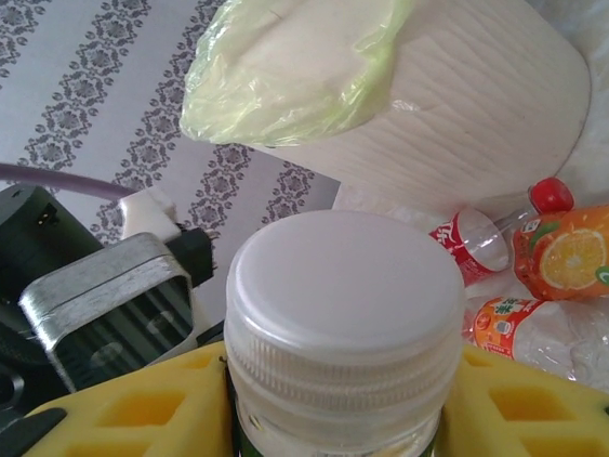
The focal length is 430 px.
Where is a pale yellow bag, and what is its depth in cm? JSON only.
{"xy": [302, 56], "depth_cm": 27.2}
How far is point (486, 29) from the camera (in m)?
0.31
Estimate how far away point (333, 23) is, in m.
0.26
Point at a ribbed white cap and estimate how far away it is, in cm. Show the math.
Location: (345, 295)
Edges: (224, 333), (461, 333)
Size in pixels = 461 - 224 = 237 px
True size ≈ 3.8 cm
Distance from the camera = focal length * true size / size in pixels = 430 * 3.8 / 237 = 6.9 cm
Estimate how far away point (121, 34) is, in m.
0.74
